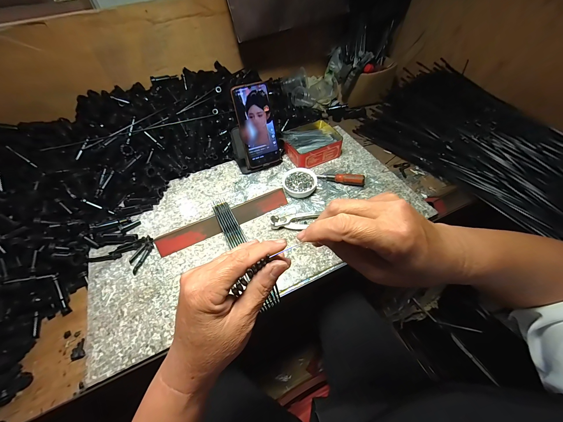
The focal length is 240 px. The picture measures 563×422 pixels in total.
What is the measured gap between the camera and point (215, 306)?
17.0 centimetres

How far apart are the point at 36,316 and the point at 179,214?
277 mm

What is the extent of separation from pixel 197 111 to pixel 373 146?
0.47 m

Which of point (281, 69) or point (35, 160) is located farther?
point (281, 69)

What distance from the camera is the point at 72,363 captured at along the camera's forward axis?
1.183ft

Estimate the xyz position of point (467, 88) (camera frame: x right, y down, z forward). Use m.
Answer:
(0.459, -0.302, 0.589)

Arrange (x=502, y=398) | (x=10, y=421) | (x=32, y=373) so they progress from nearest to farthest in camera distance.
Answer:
1. (x=502, y=398)
2. (x=10, y=421)
3. (x=32, y=373)

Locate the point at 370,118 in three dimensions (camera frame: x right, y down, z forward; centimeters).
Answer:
(26.2, -27.0, 69.8)

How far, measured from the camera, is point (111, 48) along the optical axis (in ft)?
1.83

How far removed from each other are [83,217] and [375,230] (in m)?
0.55

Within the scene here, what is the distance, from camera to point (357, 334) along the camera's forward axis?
1.545 feet

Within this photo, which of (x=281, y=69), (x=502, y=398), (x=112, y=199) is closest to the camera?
(x=502, y=398)

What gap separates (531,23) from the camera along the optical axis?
18.71 inches

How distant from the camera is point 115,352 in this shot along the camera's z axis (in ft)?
1.14

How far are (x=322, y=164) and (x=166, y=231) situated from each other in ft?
1.25

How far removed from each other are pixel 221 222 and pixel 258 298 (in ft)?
0.94

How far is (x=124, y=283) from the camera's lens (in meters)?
0.41

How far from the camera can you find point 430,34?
66.2 cm

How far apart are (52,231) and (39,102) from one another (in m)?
0.38

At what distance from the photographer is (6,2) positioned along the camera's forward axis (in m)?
0.53

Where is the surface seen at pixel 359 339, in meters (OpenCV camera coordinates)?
(0.153, 0.253, 0.468)

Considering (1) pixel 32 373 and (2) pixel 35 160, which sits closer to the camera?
(1) pixel 32 373

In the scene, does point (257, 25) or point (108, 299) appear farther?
point (257, 25)
